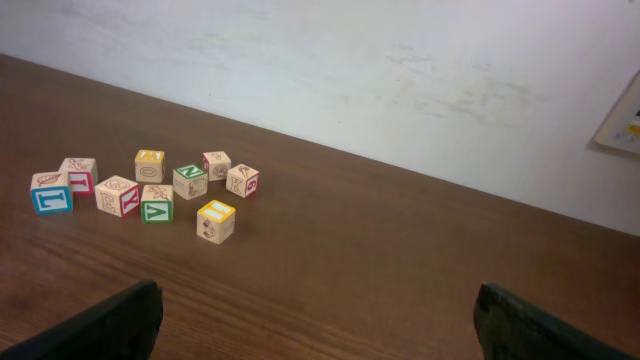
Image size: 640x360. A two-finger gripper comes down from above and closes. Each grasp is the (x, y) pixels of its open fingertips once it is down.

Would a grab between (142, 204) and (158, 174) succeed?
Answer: No

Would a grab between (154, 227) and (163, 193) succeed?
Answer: Yes

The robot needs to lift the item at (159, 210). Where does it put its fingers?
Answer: [[135, 214], [179, 213]]

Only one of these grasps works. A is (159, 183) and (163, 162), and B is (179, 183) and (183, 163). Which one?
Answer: A

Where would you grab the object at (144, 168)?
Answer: [[128, 170], [173, 172]]

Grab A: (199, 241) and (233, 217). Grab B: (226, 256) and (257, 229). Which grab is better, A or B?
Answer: A

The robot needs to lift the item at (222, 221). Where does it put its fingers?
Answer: [[178, 221], [252, 232]]

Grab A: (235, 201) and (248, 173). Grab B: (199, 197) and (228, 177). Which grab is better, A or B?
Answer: A

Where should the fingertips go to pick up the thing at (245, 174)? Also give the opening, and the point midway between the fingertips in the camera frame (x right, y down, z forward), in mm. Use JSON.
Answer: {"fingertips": [[217, 181], [258, 198]], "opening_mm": 64, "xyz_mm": [-105, 15, 429]}

